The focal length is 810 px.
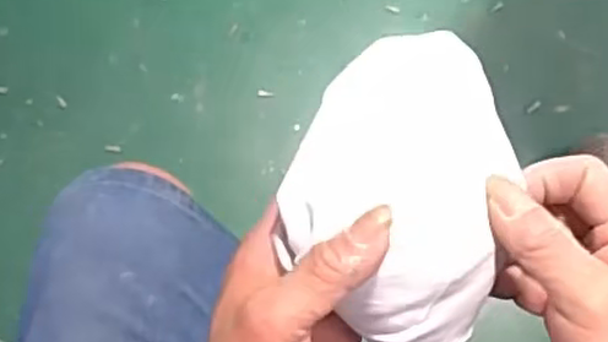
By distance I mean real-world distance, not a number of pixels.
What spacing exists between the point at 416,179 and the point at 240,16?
82.6cm

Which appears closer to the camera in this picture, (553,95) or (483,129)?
(483,129)

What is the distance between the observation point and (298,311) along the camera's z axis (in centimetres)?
30.3

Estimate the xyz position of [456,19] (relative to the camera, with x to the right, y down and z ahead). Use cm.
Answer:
(21.3, -21.3, 113.0)

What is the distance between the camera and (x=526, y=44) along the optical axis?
1111 millimetres

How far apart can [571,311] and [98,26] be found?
93.8cm

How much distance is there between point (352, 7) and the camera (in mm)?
1143

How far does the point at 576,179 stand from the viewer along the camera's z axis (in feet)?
1.128

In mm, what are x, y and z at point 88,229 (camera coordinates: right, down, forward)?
(-130, 35, 495)

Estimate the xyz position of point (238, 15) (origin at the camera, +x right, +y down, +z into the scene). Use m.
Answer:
(-0.091, -0.215, 1.124)

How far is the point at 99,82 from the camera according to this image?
110.4 cm

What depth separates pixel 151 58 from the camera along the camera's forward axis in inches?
44.13

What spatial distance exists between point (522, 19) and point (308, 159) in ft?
2.792

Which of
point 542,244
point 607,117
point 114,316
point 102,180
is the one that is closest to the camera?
point 542,244

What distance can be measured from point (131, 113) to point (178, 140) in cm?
7.6

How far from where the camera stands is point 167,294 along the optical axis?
0.479m

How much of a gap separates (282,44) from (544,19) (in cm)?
36.1

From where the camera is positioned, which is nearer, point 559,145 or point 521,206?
point 521,206

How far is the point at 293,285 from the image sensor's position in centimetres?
30.6

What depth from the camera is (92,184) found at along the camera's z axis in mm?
519

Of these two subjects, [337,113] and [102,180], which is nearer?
[337,113]

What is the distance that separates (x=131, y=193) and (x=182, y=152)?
0.564m

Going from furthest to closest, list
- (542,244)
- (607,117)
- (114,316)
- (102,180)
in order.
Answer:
(607,117), (102,180), (114,316), (542,244)
